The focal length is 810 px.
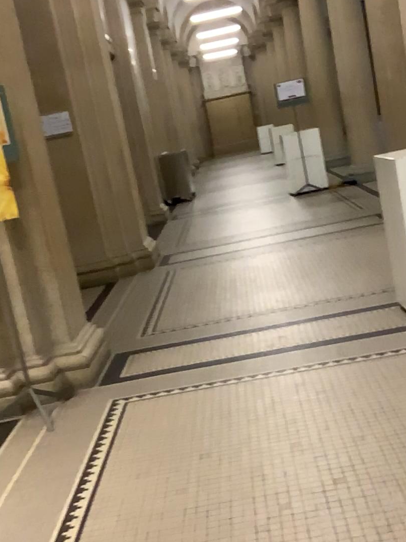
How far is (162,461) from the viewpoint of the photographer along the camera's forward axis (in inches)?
138

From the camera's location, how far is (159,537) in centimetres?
286

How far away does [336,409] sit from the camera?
3729 mm

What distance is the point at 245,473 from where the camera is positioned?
324 centimetres

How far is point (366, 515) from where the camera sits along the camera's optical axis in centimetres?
273

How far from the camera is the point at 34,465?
3766 millimetres

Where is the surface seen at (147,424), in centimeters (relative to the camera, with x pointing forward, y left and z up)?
(400, 27, -76)

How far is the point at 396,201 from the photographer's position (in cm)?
478

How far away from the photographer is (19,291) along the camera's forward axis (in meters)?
4.80

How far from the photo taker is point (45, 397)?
4.75 metres
